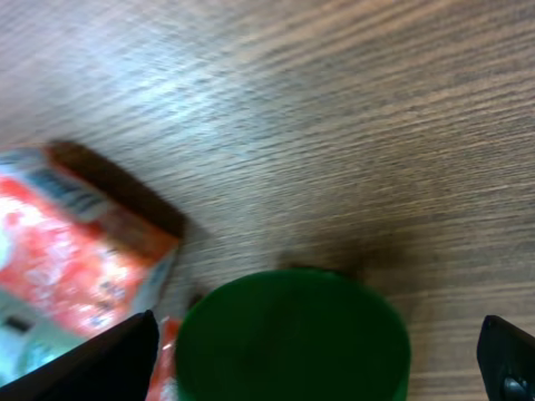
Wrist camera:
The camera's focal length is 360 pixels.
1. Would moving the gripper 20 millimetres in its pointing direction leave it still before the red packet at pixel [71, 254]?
yes
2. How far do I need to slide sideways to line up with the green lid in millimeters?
7 left
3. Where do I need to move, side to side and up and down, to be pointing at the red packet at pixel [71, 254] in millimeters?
87 left; 1 up
